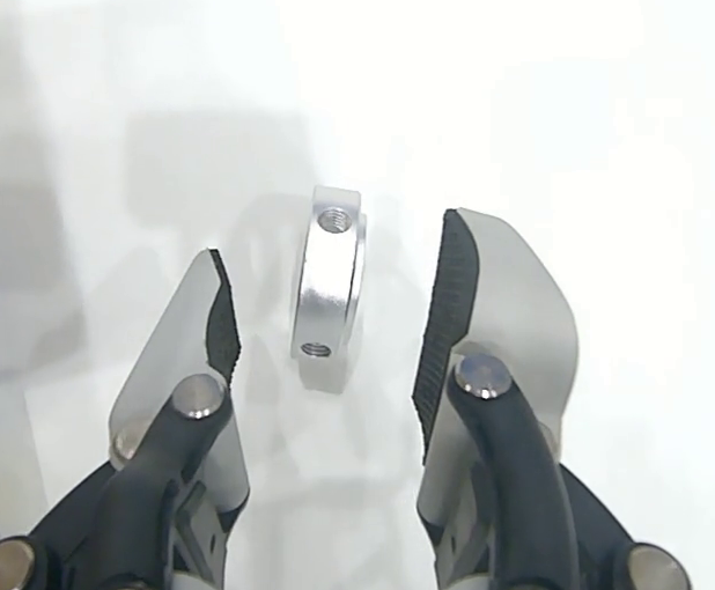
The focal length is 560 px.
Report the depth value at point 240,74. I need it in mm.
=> 181mm.
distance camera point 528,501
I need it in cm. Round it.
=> 7cm.
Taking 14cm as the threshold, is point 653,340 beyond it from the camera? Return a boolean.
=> True
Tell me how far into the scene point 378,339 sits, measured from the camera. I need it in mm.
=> 191mm.
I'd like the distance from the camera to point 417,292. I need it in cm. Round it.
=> 19cm.
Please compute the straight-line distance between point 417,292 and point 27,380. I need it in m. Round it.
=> 0.13m.
